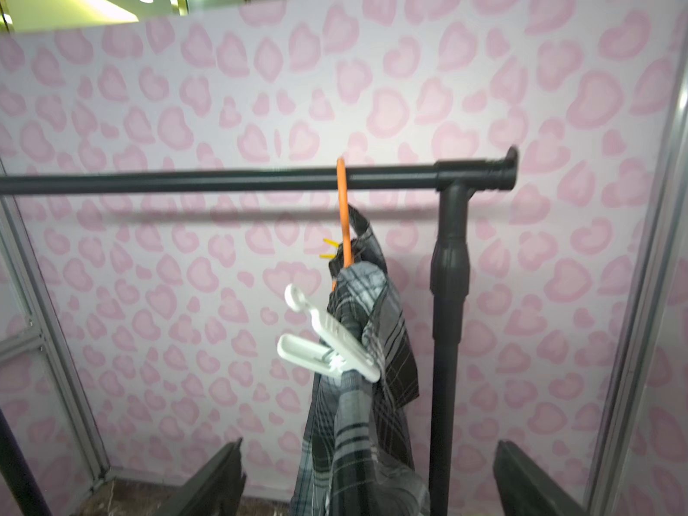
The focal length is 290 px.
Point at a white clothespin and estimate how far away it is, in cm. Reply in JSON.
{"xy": [337, 358], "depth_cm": 16.4}
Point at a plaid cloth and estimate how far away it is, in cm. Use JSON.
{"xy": [357, 477], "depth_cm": 6.6}
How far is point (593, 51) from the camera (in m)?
0.40
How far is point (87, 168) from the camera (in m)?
0.57
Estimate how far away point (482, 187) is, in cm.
22.4
